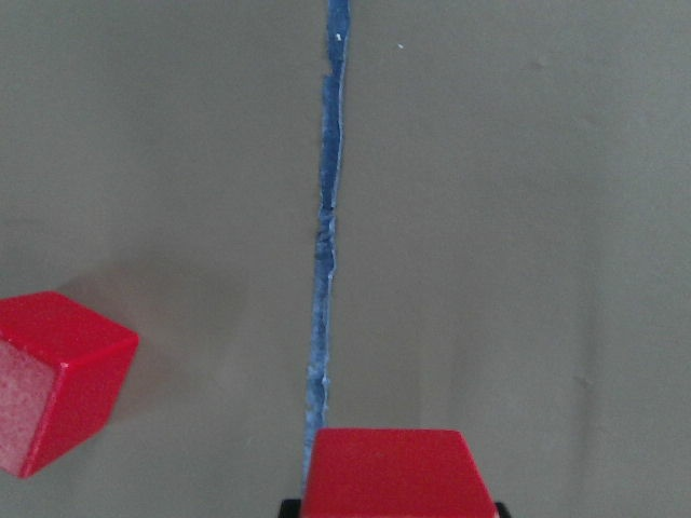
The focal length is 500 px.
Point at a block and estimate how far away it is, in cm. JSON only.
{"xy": [66, 356], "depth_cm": 18.0}
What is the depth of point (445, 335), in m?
0.207
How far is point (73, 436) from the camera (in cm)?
20.1
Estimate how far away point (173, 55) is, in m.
0.215
